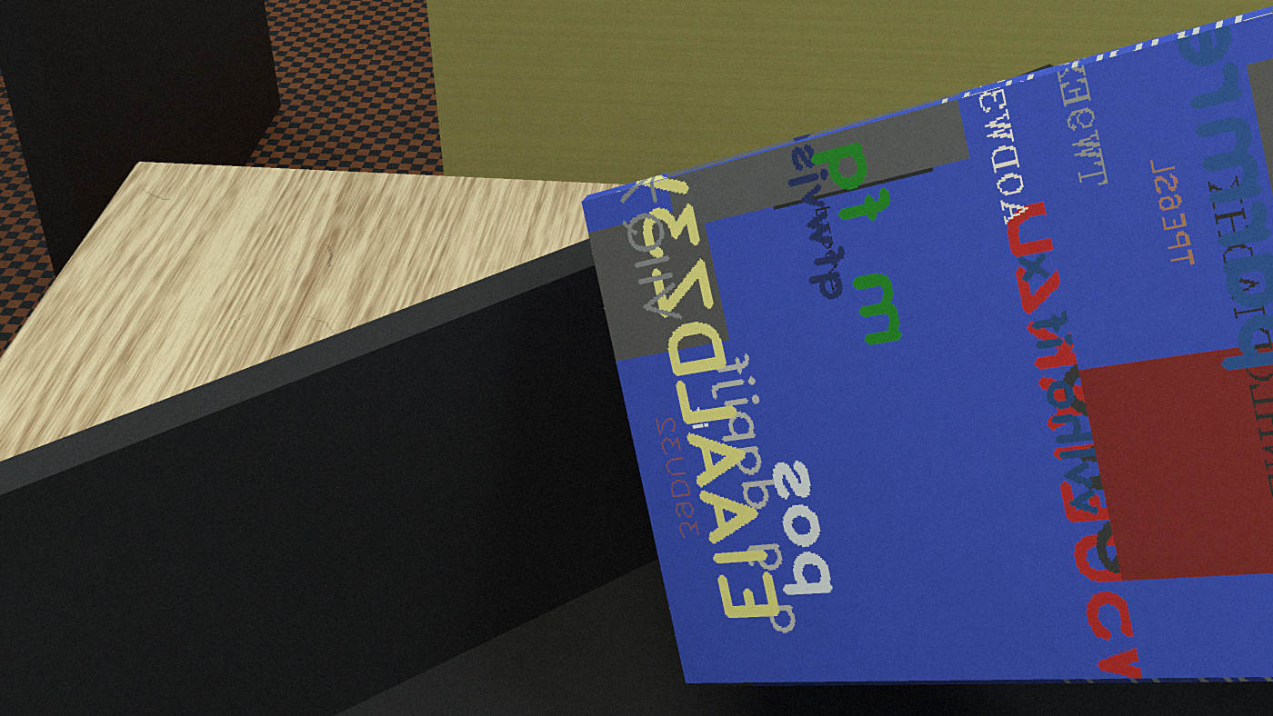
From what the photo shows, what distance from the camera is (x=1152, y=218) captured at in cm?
20.5

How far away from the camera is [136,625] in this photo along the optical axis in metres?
0.272

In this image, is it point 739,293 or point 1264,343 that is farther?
point 739,293

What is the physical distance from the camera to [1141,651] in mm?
215

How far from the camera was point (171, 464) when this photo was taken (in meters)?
0.260

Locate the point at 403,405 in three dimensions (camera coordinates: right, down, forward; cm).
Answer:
(-3.7, 0.8, 28.1)

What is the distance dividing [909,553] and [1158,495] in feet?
0.122

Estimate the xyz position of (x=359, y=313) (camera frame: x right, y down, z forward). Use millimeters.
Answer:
(-65, -11, 412)

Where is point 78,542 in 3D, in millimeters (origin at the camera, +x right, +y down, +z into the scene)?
(-82, 27, 258)

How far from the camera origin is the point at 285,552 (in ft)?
0.925

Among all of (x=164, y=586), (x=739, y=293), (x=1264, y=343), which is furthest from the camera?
(x=164, y=586)

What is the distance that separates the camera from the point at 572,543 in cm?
32.1

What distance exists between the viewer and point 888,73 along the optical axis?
0.814 m

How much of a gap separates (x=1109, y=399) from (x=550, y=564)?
0.442 feet

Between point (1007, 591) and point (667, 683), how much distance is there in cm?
9.9

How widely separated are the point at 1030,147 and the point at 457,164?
677 mm

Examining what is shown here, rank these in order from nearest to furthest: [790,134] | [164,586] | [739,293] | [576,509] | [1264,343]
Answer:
1. [1264,343]
2. [739,293]
3. [164,586]
4. [576,509]
5. [790,134]

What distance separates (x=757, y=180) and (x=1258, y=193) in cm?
7.0

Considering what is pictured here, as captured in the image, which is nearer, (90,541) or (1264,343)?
(1264,343)

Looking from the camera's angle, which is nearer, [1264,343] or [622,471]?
[1264,343]

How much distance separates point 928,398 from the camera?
0.229 meters

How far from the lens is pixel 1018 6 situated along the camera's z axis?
0.786 m
